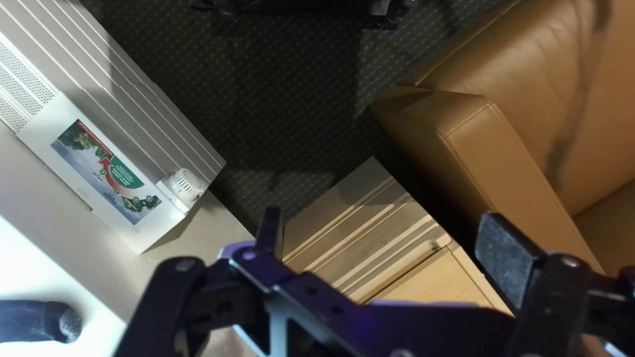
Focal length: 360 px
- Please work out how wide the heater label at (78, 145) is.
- Approx. 7.7 cm
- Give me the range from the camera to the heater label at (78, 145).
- Approx. 66.5 cm
